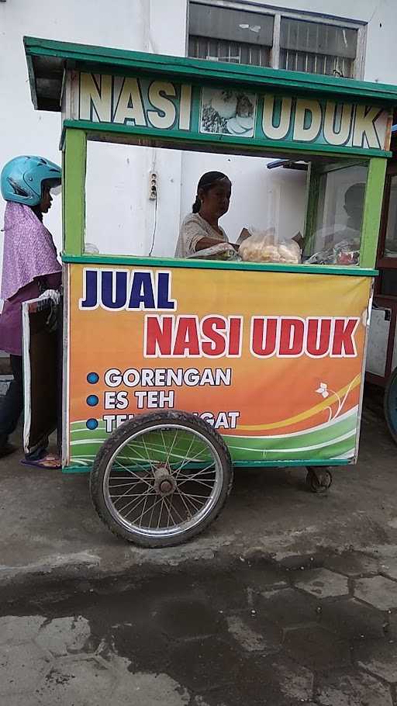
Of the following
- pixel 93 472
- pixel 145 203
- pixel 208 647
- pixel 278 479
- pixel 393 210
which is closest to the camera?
pixel 208 647

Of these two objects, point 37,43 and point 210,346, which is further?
point 210,346

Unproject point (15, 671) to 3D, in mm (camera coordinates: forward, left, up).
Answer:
(2016, 635, -1102)

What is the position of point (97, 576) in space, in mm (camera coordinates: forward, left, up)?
(2584, 449, -990)

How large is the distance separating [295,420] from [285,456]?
20 centimetres

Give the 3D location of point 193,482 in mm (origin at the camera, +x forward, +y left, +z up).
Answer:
(3398, 29, -758)

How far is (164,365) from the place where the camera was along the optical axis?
9.10ft

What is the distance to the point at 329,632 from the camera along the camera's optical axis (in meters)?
2.28

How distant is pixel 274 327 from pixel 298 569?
115 centimetres

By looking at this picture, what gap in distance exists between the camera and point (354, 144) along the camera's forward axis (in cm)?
280

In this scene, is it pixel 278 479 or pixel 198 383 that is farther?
pixel 278 479

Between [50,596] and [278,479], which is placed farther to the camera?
[278,479]

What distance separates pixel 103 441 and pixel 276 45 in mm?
4563

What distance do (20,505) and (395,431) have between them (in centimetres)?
270

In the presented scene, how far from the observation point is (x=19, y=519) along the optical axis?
122 inches

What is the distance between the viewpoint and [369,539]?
3.02 m

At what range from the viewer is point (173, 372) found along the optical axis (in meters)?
2.79

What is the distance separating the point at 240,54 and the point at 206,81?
3417 mm

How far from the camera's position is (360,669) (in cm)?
210

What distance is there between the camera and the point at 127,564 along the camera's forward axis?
105 inches

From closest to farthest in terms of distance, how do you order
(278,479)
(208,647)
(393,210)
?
(208,647) < (278,479) < (393,210)

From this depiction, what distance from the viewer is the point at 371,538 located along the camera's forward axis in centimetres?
304

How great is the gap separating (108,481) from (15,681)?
90cm
